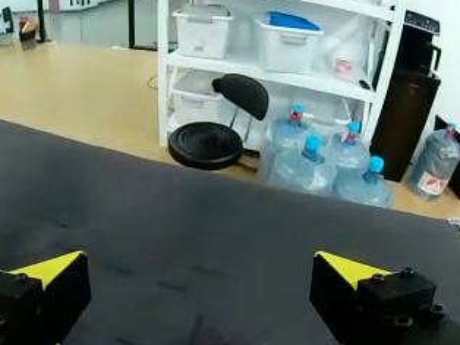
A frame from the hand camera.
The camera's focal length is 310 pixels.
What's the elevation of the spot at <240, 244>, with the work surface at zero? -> 0.0 inches
